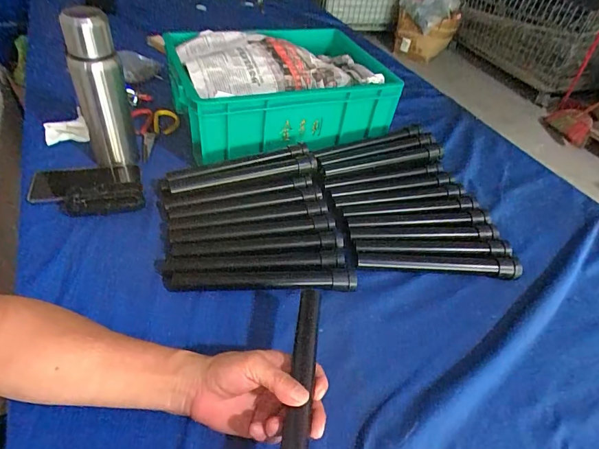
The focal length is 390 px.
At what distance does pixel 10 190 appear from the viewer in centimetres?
121.4

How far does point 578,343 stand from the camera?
0.512 meters

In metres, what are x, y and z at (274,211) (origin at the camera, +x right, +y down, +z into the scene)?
(-0.040, -0.021, 0.616)

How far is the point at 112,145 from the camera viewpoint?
63.1 centimetres

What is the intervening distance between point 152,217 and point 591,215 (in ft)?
2.547

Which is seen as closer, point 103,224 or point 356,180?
point 103,224

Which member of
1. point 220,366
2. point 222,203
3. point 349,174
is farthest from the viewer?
point 349,174

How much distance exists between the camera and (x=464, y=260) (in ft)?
1.927

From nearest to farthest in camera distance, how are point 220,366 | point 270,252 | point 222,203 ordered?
1. point 220,366
2. point 270,252
3. point 222,203

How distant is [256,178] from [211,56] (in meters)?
0.222

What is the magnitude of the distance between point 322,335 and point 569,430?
11.60 inches

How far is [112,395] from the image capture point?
0.381 meters

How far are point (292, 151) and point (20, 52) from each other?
916 mm

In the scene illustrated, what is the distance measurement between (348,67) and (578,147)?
6.882 feet

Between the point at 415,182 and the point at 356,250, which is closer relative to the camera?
the point at 356,250

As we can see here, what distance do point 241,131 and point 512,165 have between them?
607 millimetres

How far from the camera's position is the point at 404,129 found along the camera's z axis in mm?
772

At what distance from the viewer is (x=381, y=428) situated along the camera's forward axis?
1.333 feet

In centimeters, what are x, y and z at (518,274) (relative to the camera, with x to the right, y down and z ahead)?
(32.4, 7.4, 57.4)

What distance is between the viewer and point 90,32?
508 mm

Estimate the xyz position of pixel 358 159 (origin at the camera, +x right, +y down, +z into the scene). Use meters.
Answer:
(0.106, -0.117, 0.701)

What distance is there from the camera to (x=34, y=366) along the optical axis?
0.367 meters
